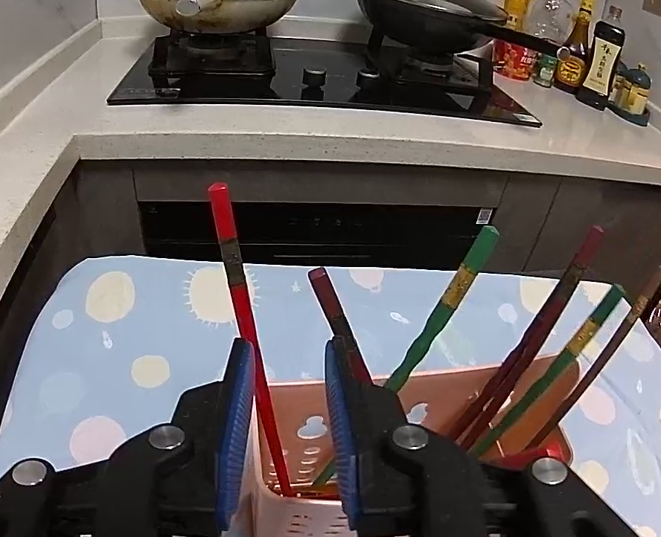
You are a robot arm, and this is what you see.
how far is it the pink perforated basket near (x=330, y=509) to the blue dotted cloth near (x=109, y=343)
11.0 inches
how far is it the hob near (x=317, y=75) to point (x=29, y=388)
24.3 inches
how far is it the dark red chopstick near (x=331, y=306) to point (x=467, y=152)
22.0 inches
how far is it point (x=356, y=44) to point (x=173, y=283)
33.4 inches
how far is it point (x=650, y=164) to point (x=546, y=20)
21.5 inches
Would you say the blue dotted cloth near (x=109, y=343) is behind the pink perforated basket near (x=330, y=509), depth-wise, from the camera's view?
yes
